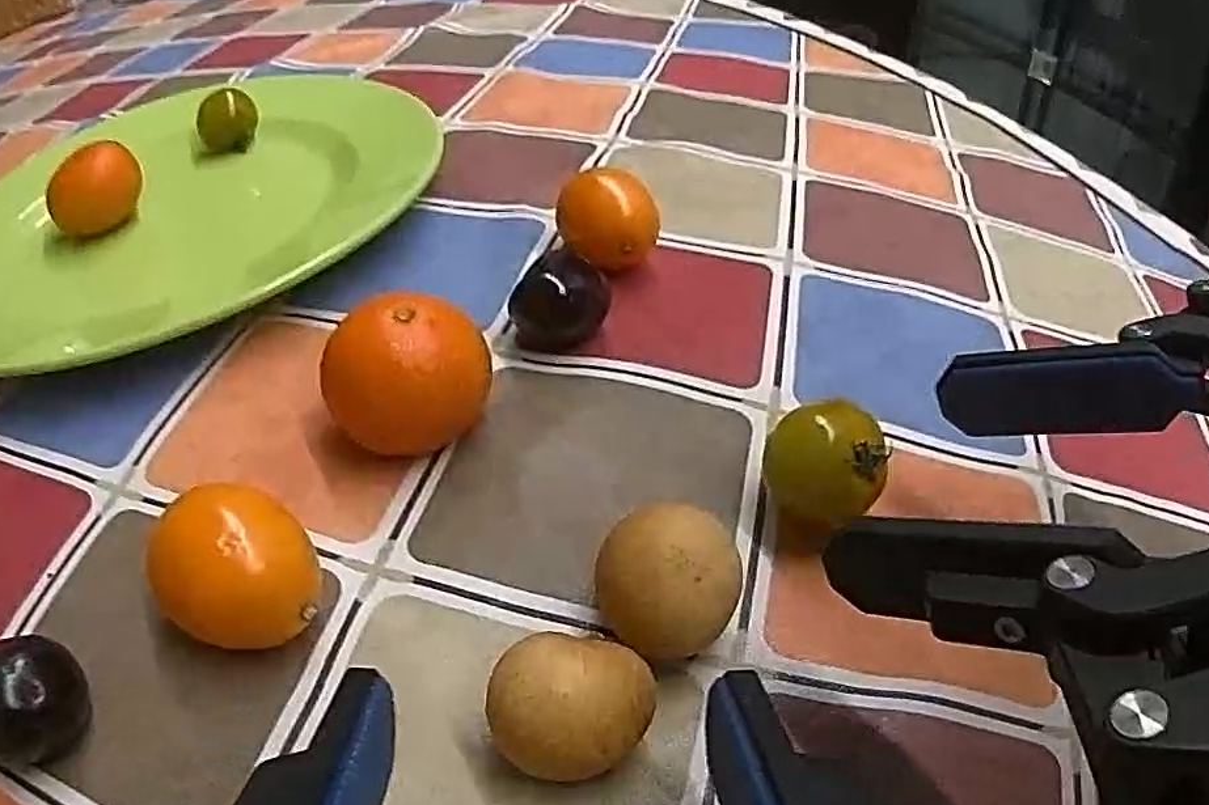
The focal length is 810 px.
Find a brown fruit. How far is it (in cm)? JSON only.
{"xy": [663, 566], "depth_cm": 14.4}
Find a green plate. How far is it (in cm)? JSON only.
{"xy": [8, 293], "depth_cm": 24.6}
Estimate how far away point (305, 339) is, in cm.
22.7
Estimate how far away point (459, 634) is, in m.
0.160
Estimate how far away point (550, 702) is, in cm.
12.6
